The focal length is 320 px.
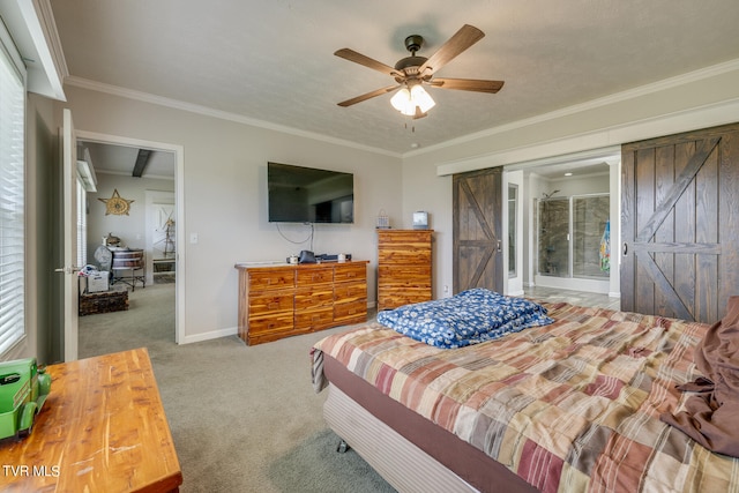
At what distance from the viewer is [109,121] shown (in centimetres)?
314

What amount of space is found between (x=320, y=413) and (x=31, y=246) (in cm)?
223

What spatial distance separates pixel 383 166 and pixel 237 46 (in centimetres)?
315

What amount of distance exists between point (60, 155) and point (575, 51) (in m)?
4.21

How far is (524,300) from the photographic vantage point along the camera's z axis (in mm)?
2207

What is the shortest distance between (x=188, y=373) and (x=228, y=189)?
6.68ft

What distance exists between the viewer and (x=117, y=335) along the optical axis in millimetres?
3842

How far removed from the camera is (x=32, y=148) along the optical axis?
2.16 meters

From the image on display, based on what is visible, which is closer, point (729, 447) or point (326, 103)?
point (729, 447)

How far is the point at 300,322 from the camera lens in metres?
3.86

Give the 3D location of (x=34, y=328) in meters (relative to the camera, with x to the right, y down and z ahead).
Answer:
(-2.23, 0.55, 2.15)

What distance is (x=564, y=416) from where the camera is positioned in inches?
38.6

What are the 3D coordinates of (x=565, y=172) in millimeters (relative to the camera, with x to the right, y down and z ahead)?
(4093, -1545, 6762)

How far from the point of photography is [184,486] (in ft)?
5.03

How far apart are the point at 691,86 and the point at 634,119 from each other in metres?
0.43

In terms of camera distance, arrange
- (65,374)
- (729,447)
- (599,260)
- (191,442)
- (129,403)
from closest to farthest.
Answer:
(729,447), (129,403), (65,374), (191,442), (599,260)

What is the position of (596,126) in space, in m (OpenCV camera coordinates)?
(2.36, -1.25, 3.37)

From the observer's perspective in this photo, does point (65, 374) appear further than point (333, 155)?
No

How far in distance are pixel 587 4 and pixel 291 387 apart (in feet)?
10.8

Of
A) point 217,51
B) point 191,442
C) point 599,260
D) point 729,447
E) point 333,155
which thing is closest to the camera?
point 729,447

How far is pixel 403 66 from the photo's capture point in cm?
225

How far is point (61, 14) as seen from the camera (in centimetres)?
207

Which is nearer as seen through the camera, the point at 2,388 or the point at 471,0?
the point at 2,388
